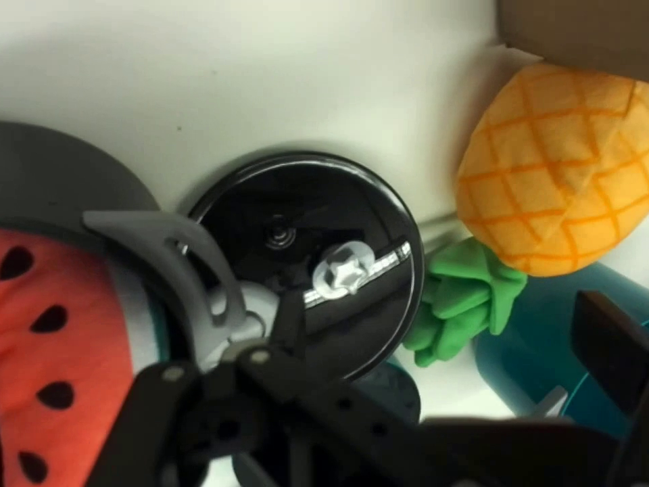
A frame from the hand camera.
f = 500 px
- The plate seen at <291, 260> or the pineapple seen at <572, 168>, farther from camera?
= plate
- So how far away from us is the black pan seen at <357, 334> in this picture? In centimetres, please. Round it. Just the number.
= 24
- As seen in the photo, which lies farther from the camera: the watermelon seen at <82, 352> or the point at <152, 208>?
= point at <152, 208>
